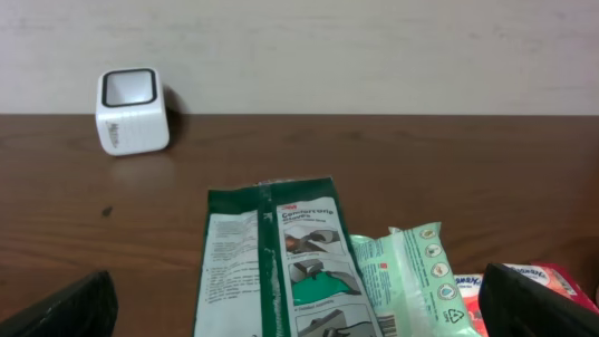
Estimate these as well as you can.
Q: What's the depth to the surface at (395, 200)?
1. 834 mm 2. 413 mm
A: 2
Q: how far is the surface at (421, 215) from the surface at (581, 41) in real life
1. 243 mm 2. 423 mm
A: 2
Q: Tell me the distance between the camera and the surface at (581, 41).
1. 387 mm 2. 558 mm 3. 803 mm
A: 2
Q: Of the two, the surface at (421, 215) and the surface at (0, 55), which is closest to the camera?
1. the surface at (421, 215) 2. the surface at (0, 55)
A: 1
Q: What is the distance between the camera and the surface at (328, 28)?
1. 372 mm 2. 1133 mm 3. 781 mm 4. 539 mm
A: 4
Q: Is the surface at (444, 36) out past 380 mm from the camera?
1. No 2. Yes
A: 2
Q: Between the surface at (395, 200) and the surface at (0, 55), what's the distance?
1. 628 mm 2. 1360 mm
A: 1
